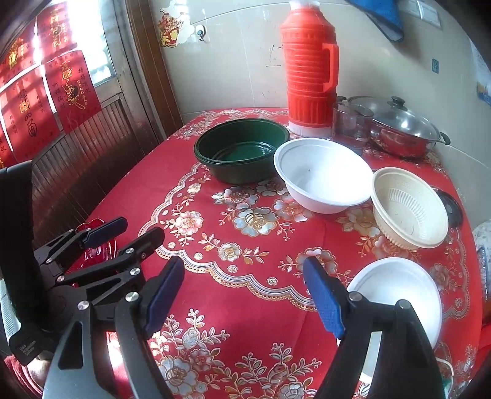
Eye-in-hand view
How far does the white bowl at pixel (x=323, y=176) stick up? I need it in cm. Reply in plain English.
Its top is 6.1 centimeters up.

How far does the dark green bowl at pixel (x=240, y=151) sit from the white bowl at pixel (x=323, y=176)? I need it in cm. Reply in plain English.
They're about 19.0 centimeters apart.

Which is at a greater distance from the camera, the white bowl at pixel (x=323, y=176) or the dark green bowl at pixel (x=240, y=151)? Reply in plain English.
I think the dark green bowl.

